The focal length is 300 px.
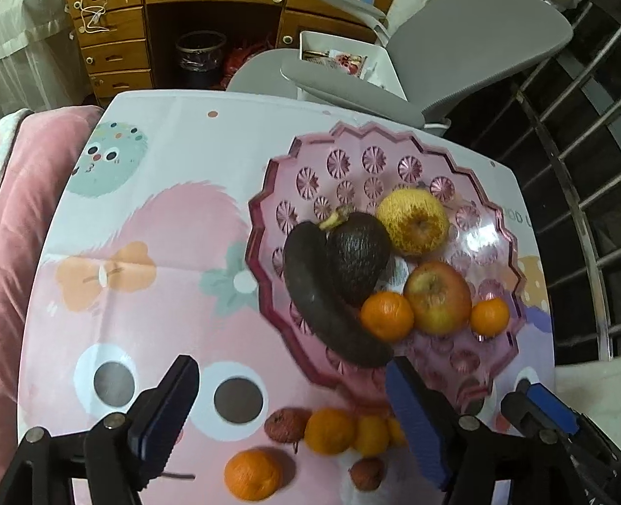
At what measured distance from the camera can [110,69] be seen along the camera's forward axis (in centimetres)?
89.6

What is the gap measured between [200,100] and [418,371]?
0.403 m

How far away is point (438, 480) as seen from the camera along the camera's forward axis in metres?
0.059

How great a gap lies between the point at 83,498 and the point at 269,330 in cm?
25.4

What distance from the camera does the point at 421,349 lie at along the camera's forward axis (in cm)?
25.8

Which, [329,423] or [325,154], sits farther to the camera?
[325,154]

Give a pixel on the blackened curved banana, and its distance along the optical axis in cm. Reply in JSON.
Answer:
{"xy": [325, 303], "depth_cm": 20.5}

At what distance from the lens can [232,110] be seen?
1.152 ft

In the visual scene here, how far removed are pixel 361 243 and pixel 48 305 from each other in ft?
0.997

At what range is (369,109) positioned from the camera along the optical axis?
0.404m

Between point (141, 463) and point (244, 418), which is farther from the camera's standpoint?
point (244, 418)

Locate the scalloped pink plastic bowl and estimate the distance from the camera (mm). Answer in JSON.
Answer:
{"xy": [462, 381], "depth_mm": 216}

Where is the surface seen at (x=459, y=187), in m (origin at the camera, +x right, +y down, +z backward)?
(0.169, -0.076, -0.309)

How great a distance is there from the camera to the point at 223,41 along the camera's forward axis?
1.104 m

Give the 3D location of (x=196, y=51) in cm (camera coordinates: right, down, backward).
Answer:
(-47.6, -90.3, -105.1)

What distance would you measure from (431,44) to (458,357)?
2.180 ft

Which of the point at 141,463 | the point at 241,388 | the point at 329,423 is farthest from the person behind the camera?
the point at 241,388

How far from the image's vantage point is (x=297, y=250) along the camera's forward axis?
22.3cm

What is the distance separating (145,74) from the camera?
38.13 inches
